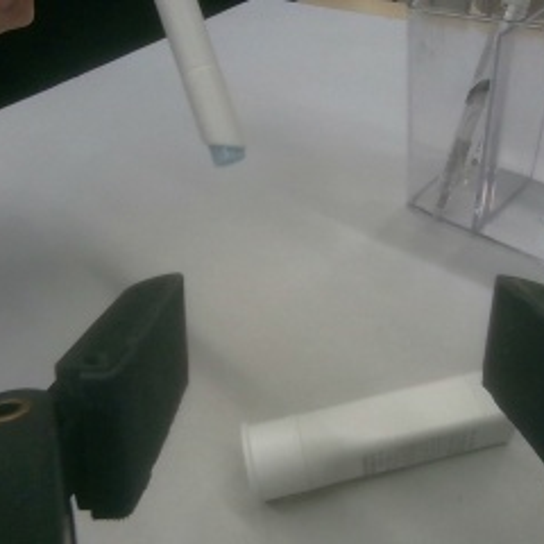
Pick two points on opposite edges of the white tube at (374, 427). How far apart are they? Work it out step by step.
Real span ≈ 2.3 cm
Edge pixels: (368, 399), (384, 470)
Span in pixels = sqrt((384 - 368)^2 + (470 - 399)^2) = 73 px
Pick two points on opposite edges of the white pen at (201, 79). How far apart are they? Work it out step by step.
Real span ≈ 1.1 cm
Edge pixels: (185, 85), (220, 73)
Span in pixels = sqrt((220 - 185)^2 + (85 - 73)^2) = 37 px
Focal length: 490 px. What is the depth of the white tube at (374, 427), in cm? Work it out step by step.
Distance from the camera = focal length * real span / span in pixels = 490 * 2.3 / 73 = 15.4 cm
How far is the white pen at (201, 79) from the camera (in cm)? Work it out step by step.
Distance from the camera = focal length * real span / span in pixels = 490 * 1.1 / 37 = 14.6 cm
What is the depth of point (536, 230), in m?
0.22
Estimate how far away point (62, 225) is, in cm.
30.0
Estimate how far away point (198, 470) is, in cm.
17.7
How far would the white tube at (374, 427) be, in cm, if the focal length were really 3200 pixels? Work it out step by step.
Distance from the camera = focal length * real span / span in pixels = 3200 * 2.3 / 73 = 100.8 cm
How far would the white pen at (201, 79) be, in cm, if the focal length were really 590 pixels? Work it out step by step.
Distance from the camera = focal length * real span / span in pixels = 590 * 1.1 / 37 = 17.5 cm
